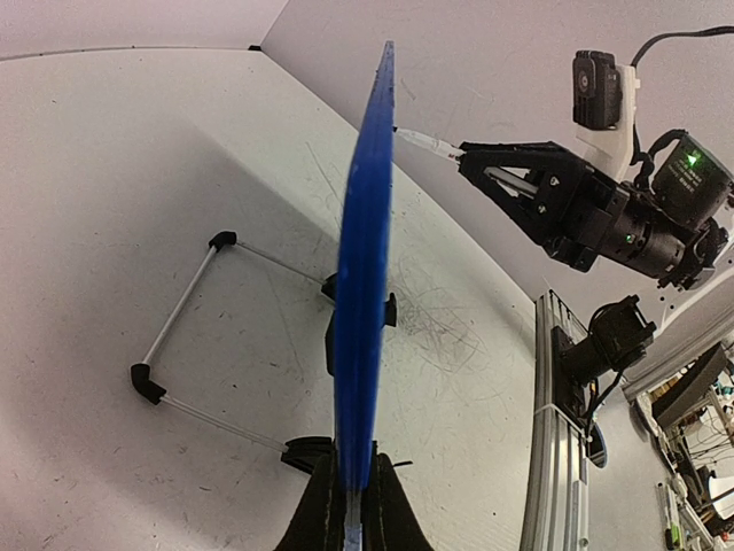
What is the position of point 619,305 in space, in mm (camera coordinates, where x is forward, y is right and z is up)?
(458, 366, -52)

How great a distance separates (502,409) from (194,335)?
1.073ft

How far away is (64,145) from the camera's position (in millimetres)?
258

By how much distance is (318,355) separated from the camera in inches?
11.61

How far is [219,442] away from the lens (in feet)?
0.670

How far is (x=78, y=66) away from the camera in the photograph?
0.325m

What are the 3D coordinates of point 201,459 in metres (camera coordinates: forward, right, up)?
(0.190, -0.088, -0.108)

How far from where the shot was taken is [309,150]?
0.507 m

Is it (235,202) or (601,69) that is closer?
(601,69)

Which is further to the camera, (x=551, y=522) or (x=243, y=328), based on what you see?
(x=551, y=522)

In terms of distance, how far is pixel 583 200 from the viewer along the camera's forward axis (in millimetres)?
222

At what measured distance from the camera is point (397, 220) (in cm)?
52.2

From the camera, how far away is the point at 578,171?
221mm

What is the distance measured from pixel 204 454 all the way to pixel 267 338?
101mm

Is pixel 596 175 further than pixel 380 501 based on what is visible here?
Yes

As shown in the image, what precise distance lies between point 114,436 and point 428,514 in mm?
222

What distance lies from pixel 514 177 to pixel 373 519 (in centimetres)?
23.5

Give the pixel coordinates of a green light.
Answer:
(692, 157)
